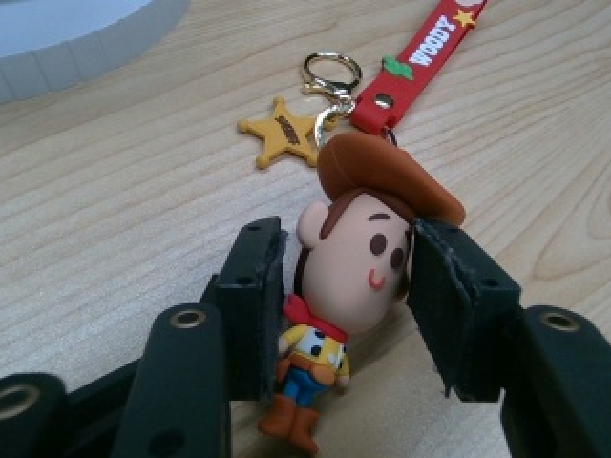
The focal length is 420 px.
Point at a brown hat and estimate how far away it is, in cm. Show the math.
Pixel: (361, 163)
Edge pixels: (320, 160), (440, 185)
Size in the image = sqrt((440 - 320)**2 + (185 - 160)**2) = 123 px
Physical size ~ 2.7 cm
Distance = focal length * physical size / size in the image = 420 * 2.7 / 123 = 9.2 cm
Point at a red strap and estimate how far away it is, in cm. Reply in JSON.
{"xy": [407, 73], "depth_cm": 15.9}
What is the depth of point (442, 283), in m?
0.078
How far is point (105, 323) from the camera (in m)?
0.100
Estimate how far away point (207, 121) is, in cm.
13.9
